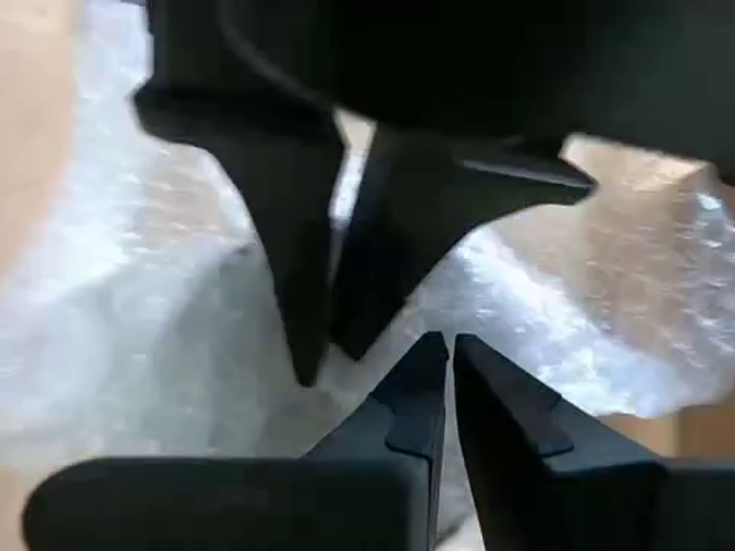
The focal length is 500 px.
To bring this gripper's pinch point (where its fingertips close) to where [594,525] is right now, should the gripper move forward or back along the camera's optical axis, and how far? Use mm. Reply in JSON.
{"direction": "back", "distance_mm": 67}

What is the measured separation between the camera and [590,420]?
0.065 meters

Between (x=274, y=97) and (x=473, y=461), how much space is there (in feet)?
0.221

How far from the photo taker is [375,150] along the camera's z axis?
95mm

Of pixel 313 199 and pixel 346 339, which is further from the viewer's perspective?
pixel 346 339

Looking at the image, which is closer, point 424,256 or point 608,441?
point 608,441

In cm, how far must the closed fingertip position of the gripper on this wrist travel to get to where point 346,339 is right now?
2.6

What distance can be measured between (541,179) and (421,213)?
2.2 centimetres

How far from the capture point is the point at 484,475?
0.077m

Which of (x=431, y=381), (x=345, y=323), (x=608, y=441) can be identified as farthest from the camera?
(x=345, y=323)

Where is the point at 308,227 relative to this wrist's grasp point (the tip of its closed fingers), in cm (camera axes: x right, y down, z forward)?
(-3.1, -2.7, -2.2)

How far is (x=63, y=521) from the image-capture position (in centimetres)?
3.7

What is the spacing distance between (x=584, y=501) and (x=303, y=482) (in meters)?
0.026

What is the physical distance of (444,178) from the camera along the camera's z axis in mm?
80

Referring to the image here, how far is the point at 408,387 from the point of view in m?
0.077

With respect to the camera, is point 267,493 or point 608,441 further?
point 608,441

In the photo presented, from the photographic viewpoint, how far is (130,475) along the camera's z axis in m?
0.036

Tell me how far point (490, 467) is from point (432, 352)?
2.5 cm

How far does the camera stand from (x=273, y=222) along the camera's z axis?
8.6 cm

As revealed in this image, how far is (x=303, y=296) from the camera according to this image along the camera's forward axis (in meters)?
0.098

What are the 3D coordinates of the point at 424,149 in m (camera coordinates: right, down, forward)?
(0.009, -0.019, 0.076)

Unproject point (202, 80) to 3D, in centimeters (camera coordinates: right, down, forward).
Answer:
(-2.3, -2.7, 7.2)

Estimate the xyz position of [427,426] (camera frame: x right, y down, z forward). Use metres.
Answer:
(0.008, 0.020, 0.065)

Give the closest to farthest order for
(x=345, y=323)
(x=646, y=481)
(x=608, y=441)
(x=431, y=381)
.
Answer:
(x=646, y=481) → (x=608, y=441) → (x=431, y=381) → (x=345, y=323)
